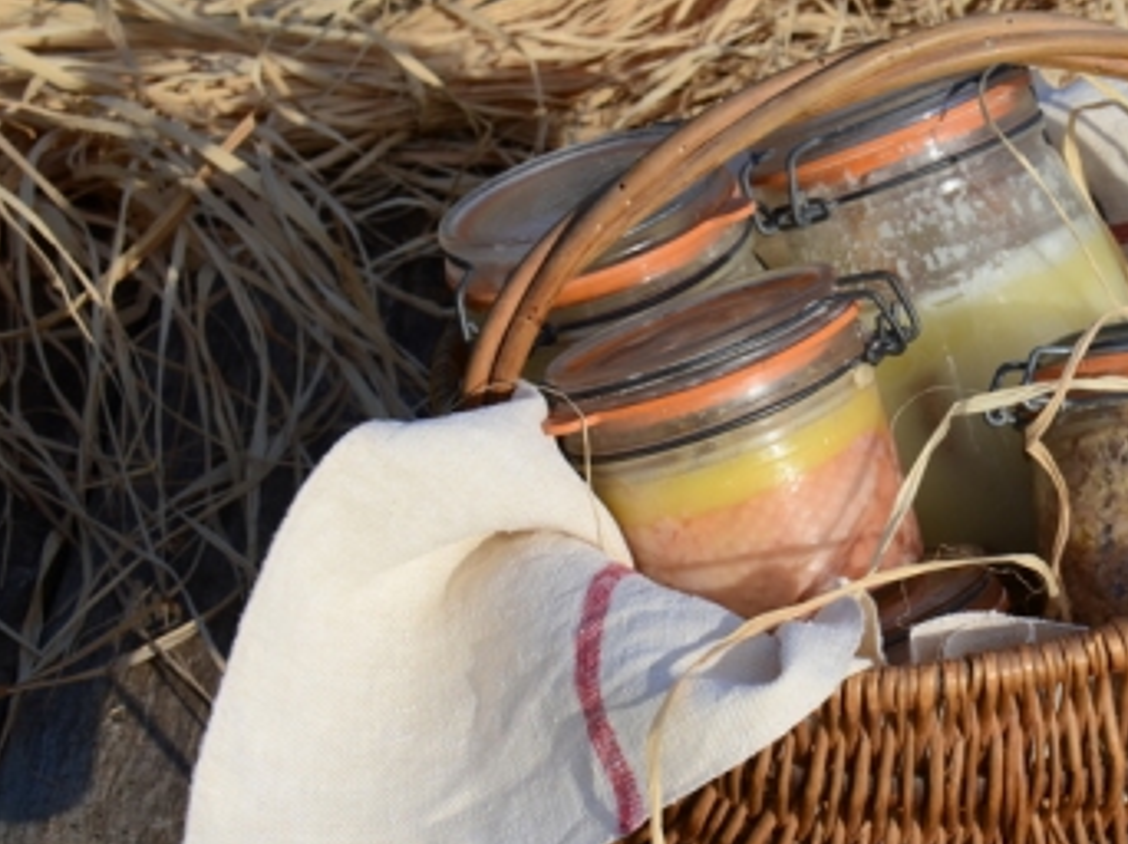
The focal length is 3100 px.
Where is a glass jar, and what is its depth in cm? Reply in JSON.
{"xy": [951, 262], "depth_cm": 105.9}
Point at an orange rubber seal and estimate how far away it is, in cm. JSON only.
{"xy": [710, 387], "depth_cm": 95.5}
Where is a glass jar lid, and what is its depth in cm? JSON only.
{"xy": [710, 364], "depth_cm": 95.5}
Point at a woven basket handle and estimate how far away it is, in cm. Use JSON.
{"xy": [911, 67], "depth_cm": 93.8}
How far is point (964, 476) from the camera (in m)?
1.066
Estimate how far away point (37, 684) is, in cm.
119.7
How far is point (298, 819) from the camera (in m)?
0.946
